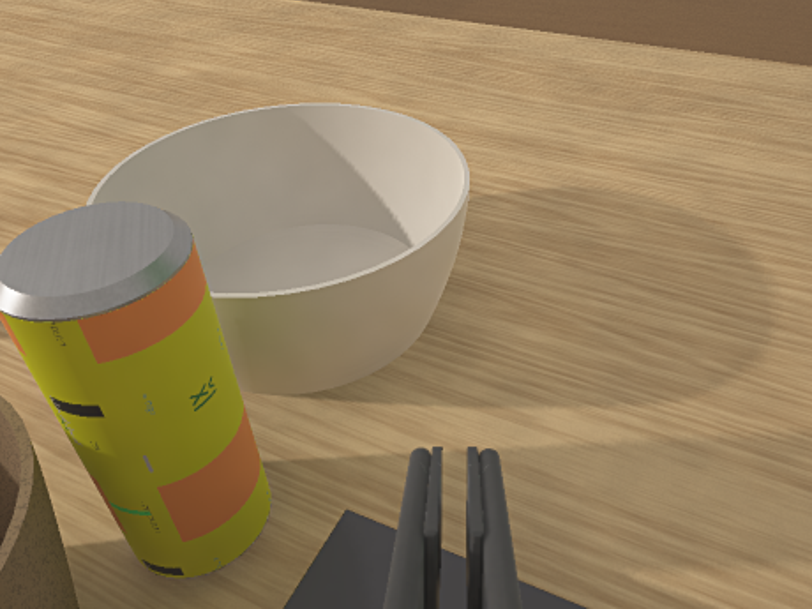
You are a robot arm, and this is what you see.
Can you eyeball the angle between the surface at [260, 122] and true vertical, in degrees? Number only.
5
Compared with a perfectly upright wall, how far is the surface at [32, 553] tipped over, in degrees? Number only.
8
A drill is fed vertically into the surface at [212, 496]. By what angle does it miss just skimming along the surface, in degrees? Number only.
0
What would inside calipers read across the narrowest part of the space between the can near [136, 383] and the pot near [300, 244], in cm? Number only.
2.0
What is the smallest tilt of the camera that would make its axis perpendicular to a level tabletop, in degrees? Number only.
50
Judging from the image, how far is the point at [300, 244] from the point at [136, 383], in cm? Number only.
23.1
